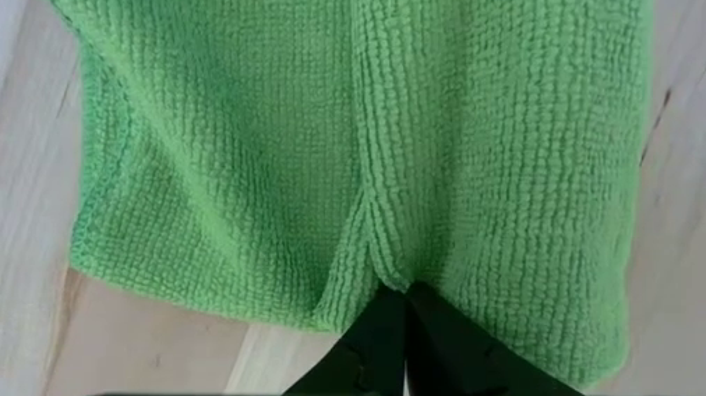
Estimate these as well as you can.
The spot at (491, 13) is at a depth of 10.2 centimeters.
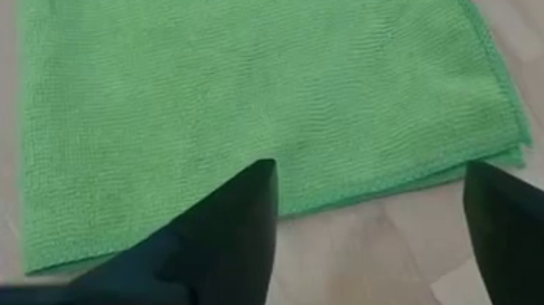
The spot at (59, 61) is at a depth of 22.8 centimeters.
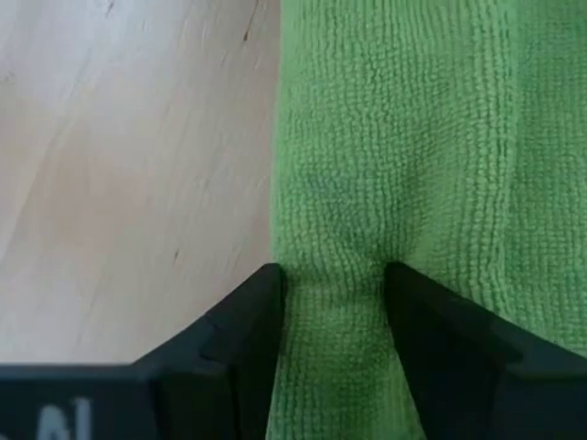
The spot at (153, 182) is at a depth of 12.8 centimeters.
